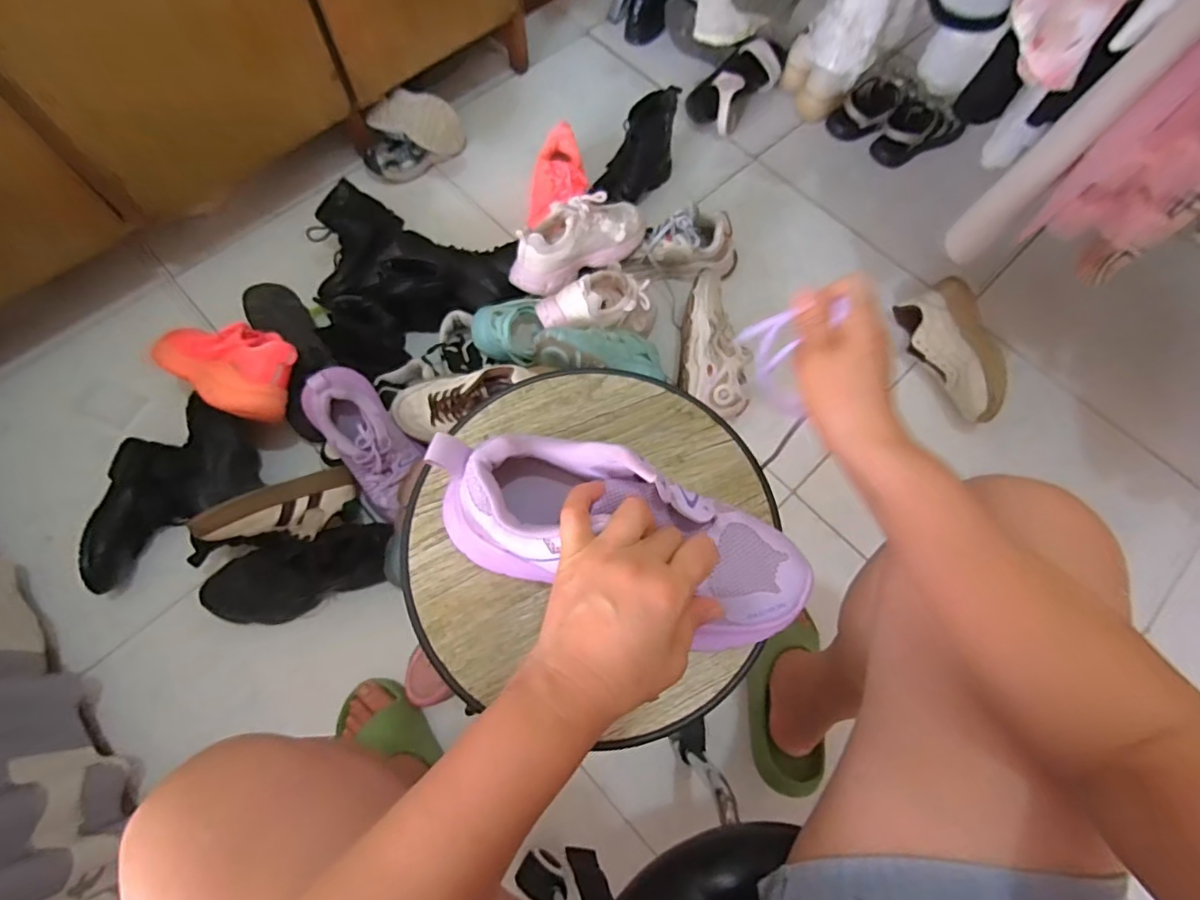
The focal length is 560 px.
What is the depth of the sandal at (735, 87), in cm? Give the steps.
Edge pixels: (776, 43), (698, 125)
Actual size across the view ≈ 23.0 cm
Size in pixels = √((776 - 698)² + (125 - 43)²) = 113 px
Depth = focal length × actual size / size in pixels = 560 × 23.0 / 113 = 114.0 cm
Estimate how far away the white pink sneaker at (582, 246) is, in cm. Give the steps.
Edge pixels: (508, 277), (640, 215)
Actual size across the view ≈ 22.9 cm
Size in pixels = √((640 - 508)² + (277 - 215)²) = 146 px
Depth = focal length × actual size / size in pixels = 560 × 22.9 / 146 = 87.8 cm
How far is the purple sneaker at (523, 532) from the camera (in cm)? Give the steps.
Edge pixels: (425, 458), (806, 605)
Actual size across the view ≈ 26.5 cm
Size in pixels = √((806 - 425)² + (605 - 458)²) = 408 px
Depth = focal length × actual size / size in pixels = 560 × 26.5 / 408 = 36.4 cm
